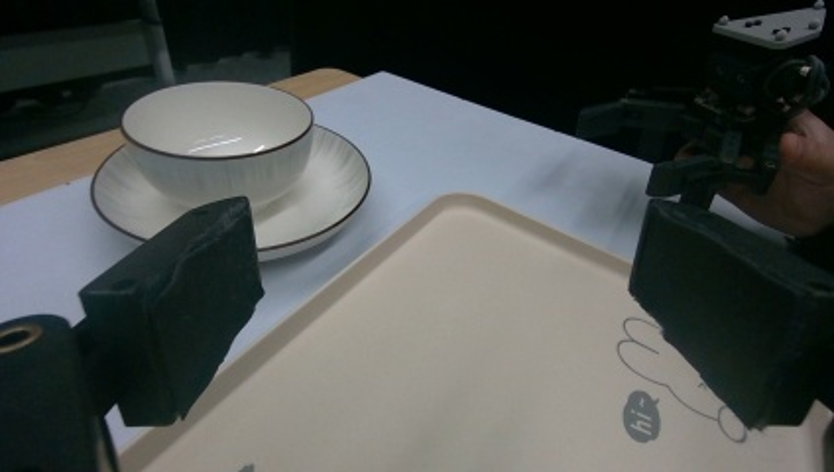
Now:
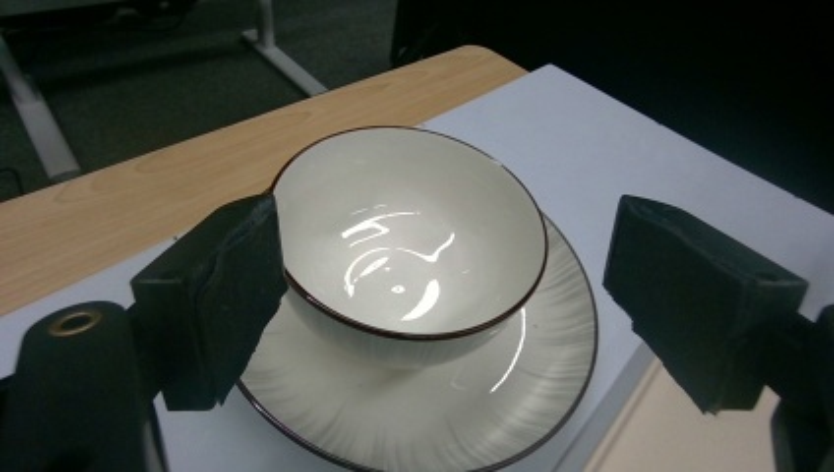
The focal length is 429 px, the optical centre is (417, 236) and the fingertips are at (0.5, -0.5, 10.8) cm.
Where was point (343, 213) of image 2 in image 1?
[187, 142]
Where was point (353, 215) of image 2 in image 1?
[194, 143]
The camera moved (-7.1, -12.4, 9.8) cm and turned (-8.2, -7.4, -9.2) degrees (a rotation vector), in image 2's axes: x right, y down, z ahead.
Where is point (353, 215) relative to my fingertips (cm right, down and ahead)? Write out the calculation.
Same point in image 1: (194, 143)
Lens distortion: small
Corrected for the turn = (194, 143) rotated by (8.2, 7.4, 9.2) degrees = (274, 53)
Shift in y = 53 - 215 = -162 px
Pixels from centre = 53 - 236 = -183 px
Depth = (focal length * move down - pixels from centre * move ahead) / shift = (429 * (-12.4) - (-183) * 9.8) / (-162) = (-5319.6 - (-1793.4)) / (-162) = -3526.2 / (-162) = 21.8 cm
Right of the camera = (x - centre x) * depth / focal length = (353 - 417) * 21.8 / 429 = -3.3 cm
Down from the camera = (y - centre y) * depth / focal length = (215 - 236) * 21.8 / 429 = -1.1 cm
From the fingertips = (right, down, depth) - fingertips = (-3.3, -1.1, 21.8) - (0.5, -0.5, 10.8) = (-3.8, -0.6, 11.0) cm
If I closed now, would that point be between the fingertips? no
